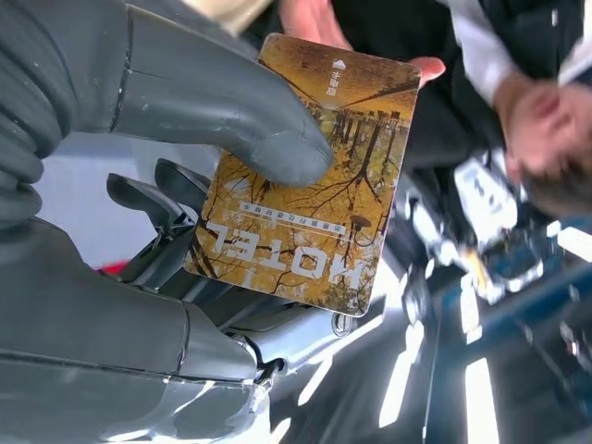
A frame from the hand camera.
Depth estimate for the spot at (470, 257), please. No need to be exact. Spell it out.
one hundred ninety-seven centimetres
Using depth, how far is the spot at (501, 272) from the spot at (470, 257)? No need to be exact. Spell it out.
eighteen centimetres
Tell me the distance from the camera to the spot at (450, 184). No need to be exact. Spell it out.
one hundred ninety-one centimetres
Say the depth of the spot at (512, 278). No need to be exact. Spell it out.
one hundred ninety-four centimetres
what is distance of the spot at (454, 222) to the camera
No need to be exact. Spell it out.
one hundred ninety-five centimetres
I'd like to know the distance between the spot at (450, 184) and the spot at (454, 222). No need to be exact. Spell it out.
nineteen centimetres
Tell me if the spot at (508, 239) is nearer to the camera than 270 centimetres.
yep
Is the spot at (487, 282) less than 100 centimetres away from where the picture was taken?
nope
